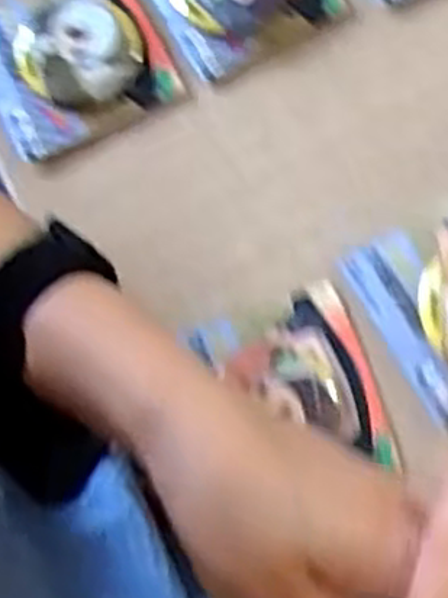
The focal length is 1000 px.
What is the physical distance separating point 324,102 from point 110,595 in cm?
29.7

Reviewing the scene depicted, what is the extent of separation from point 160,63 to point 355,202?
0.117 meters

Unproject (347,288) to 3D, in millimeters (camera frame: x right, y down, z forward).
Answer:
(54, -5, 443)

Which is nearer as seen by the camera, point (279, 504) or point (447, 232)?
point (279, 504)

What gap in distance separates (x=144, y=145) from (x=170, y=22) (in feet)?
0.211

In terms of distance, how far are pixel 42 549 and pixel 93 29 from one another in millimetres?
280

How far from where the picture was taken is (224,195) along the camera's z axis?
18.22 inches

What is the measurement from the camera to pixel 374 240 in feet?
1.472

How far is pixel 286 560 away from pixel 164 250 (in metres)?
0.185

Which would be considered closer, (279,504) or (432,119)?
(279,504)

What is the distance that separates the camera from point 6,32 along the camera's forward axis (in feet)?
1.583

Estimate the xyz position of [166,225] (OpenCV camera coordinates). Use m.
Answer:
(-0.027, -0.034, 0.461)

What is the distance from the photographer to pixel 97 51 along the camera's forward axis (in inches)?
18.49

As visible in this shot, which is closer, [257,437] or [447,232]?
[257,437]

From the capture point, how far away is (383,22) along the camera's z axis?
1.560 ft

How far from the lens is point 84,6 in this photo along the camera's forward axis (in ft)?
1.561

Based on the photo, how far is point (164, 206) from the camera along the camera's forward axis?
1.519ft

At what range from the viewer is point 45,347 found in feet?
1.099

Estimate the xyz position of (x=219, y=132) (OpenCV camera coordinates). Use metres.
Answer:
(-0.002, -0.079, 0.471)

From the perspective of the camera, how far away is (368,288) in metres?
0.441

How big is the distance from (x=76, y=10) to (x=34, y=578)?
29.5 cm
